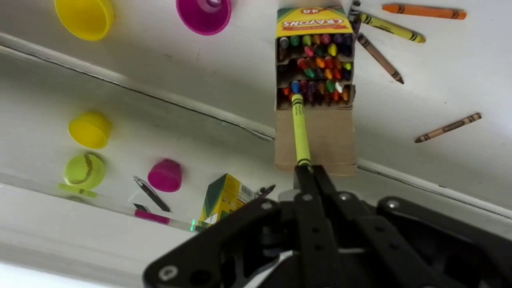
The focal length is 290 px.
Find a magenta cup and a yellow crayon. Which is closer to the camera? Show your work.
Magenta cup: pixel (205, 14), depth ≈ 34.1 cm
Yellow crayon: pixel (299, 126), depth ≈ 20.4 cm
Comparison: 20.4 < 34.1
Closer to the camera: yellow crayon
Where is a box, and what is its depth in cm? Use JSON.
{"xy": [308, 20], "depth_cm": 30.0}
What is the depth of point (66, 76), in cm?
41.6
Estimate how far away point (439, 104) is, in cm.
40.7
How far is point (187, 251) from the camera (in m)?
0.093
